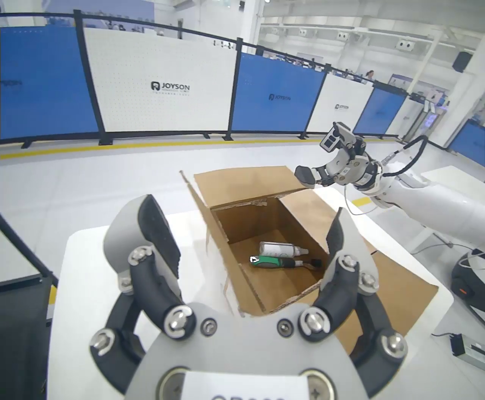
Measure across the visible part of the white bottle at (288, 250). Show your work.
Actual span: about 14.2 cm
Edges: (259, 248), (308, 252)
Span in pixels = sqrt((308 - 259)^2 + (252 - 248)^2) = 49 px
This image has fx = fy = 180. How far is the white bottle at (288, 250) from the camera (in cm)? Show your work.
Distance = focal length * actual span / span in pixels = 180 * 14.2 / 49 = 52.2 cm
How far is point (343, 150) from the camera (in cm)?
34.9
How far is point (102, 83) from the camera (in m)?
1.684
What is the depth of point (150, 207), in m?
0.098
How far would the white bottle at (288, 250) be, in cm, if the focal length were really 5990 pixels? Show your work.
Distance = focal length * actual span / span in pixels = 5990 * 14.2 / 49 = 1735.9 cm
